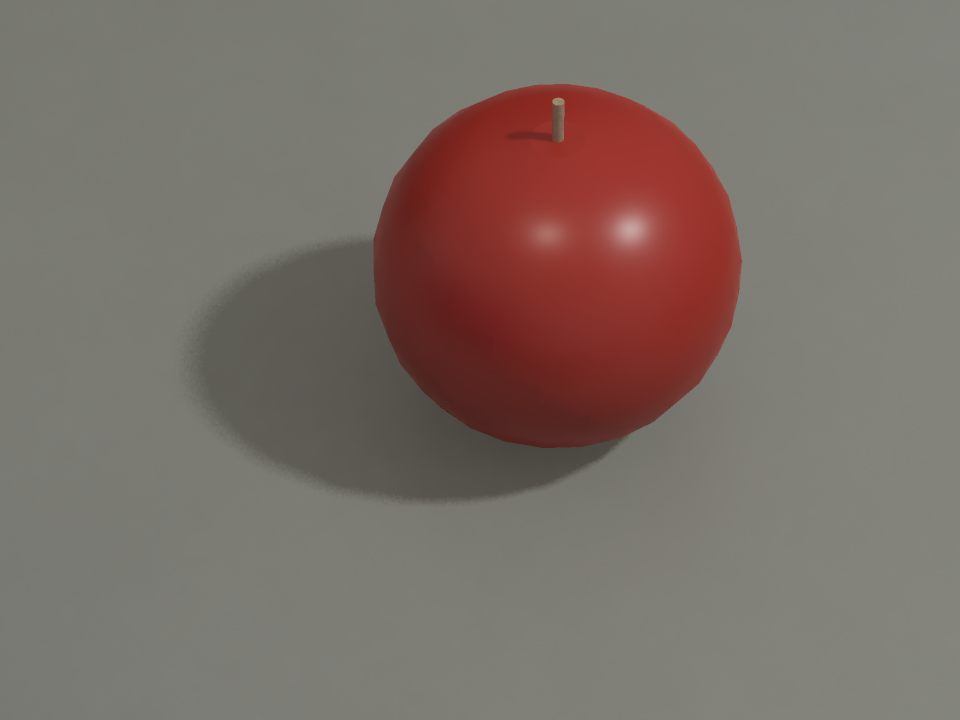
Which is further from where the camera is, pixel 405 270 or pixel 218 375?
pixel 218 375

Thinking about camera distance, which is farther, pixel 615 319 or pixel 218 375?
pixel 218 375

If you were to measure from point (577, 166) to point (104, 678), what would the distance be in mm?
146

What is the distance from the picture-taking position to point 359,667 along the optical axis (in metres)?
0.504

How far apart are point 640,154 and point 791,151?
0.118m

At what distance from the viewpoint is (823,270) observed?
0.584 m

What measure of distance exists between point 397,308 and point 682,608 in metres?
0.089

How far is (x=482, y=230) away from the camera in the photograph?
0.496 m

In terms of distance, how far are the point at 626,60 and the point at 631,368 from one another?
0.525ft

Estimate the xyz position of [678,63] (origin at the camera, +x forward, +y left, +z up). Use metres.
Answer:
(0.638, -0.053, 0.079)

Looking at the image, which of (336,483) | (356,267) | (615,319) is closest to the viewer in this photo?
(615,319)

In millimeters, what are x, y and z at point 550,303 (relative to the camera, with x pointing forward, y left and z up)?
(493, -15, 12)

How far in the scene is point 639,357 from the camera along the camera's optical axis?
0.501 m

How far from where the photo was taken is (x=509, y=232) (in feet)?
1.623

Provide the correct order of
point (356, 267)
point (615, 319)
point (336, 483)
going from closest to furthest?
point (615, 319) → point (336, 483) → point (356, 267)

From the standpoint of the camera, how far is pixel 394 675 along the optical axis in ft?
1.650

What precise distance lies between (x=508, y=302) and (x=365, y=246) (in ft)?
0.342

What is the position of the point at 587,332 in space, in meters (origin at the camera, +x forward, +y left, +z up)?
(0.495, -0.022, 0.006)

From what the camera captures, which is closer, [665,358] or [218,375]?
[665,358]

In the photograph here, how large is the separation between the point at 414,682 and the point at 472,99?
0.613ft

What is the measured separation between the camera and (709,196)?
0.512 m

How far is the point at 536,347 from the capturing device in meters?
0.496

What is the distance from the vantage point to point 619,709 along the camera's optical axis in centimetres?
49.6
